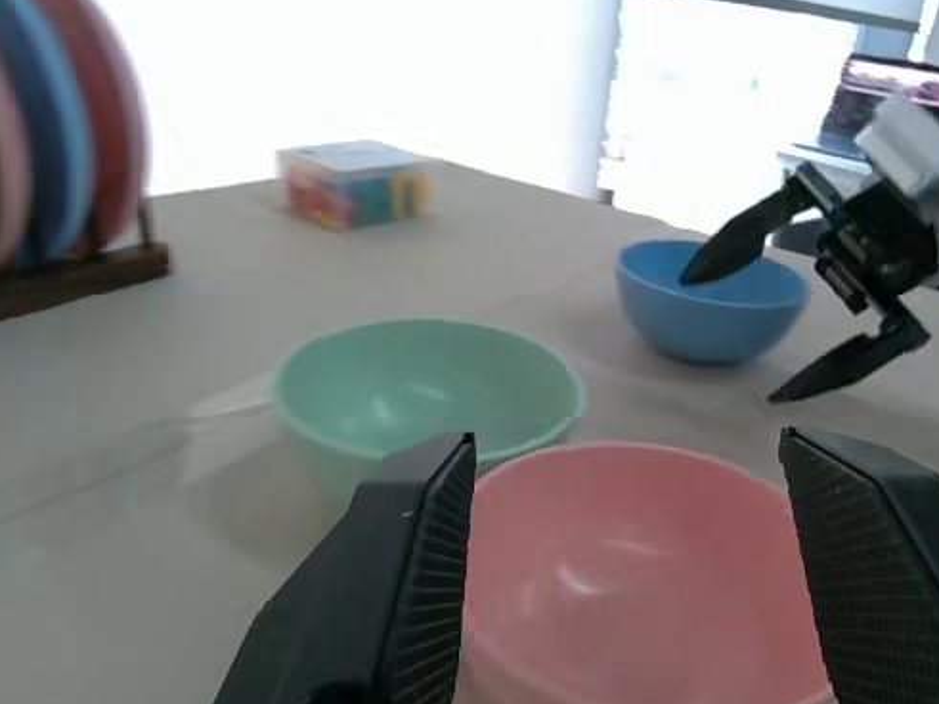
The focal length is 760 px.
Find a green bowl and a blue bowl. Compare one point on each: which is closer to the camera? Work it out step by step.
Green bowl: pixel (368, 391), depth ≈ 39.3 cm
Blue bowl: pixel (721, 308), depth ≈ 46.3 cm
Comparison: 39.3 < 46.3
Closer to the camera: green bowl
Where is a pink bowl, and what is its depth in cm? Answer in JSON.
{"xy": [639, 630], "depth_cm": 27.8}
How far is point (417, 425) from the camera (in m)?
0.39
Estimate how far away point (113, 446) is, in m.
0.36
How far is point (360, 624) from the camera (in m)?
0.06
